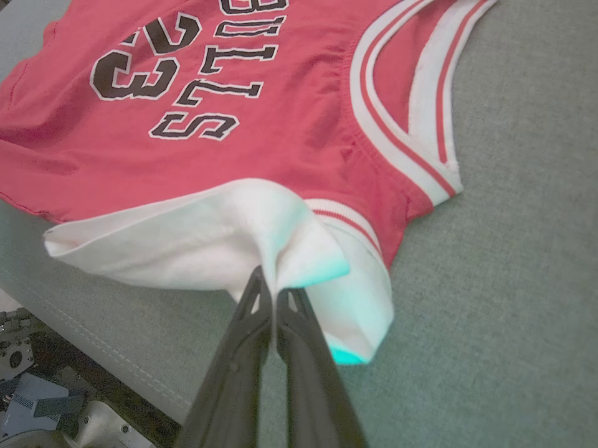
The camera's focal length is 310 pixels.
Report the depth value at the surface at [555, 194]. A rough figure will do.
Roughly 6in
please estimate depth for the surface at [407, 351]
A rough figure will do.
Roughly 6in
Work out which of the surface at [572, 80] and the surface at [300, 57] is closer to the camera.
The surface at [572, 80]
